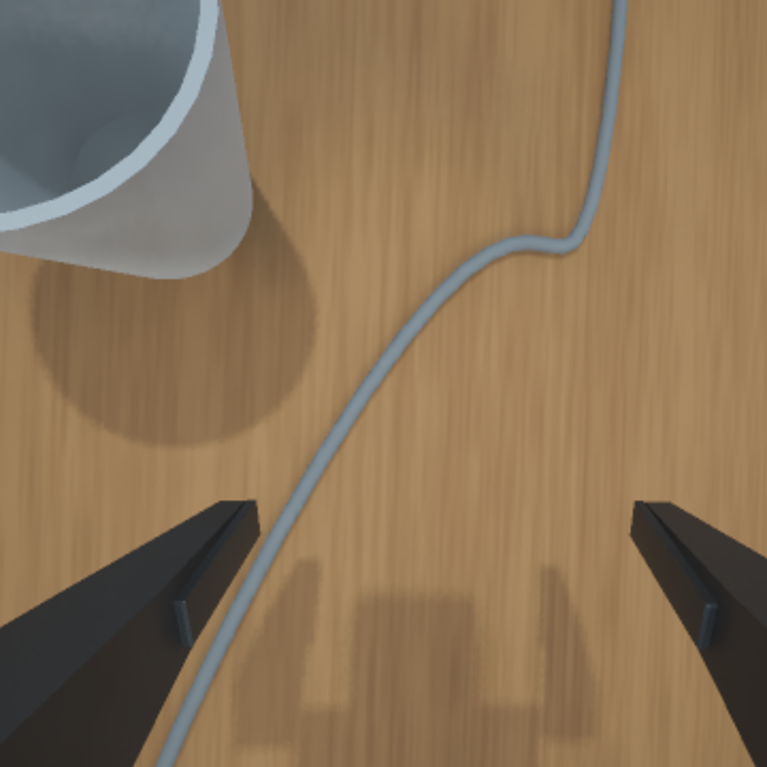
In this image, the depth of the cup is roughly 5.9 inches.
In this image, the cup sits on the gripper's left.
